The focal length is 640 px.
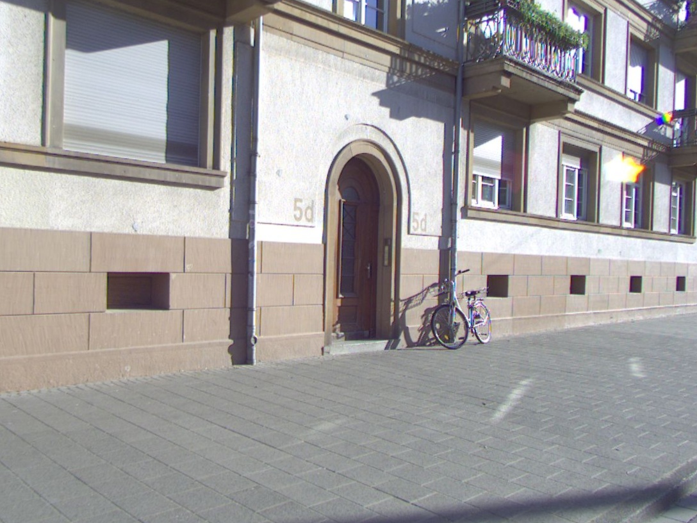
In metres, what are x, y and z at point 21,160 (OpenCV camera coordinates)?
(-3.16, -0.94, 5.74)

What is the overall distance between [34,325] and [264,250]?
10.3 ft

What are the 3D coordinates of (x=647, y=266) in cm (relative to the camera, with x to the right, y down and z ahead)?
(776, 13, 1851)

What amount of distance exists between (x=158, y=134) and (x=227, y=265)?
68.9 inches

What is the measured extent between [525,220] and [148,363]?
8.95 metres

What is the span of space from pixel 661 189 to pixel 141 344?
1668cm

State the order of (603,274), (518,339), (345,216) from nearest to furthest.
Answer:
(345,216), (518,339), (603,274)

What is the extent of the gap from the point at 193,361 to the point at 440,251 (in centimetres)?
534

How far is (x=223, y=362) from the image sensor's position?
7697 mm

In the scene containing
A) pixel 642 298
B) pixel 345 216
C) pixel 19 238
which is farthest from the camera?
pixel 642 298

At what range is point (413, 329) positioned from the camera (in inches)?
424

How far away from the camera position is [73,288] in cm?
623

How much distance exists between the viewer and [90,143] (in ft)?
21.6

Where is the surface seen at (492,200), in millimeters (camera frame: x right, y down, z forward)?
(2719, -1124, 13016)

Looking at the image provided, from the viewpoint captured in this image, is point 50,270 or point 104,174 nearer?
point 50,270

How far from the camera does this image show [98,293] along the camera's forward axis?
6.44 m

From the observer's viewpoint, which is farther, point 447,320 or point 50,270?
point 447,320

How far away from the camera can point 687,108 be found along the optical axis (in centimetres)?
1960

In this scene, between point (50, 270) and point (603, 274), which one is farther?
point (603, 274)

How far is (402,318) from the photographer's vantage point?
10.6 meters

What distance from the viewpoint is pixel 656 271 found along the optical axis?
753 inches

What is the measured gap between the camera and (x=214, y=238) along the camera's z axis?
7.61m

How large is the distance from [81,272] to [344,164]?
4.69 meters
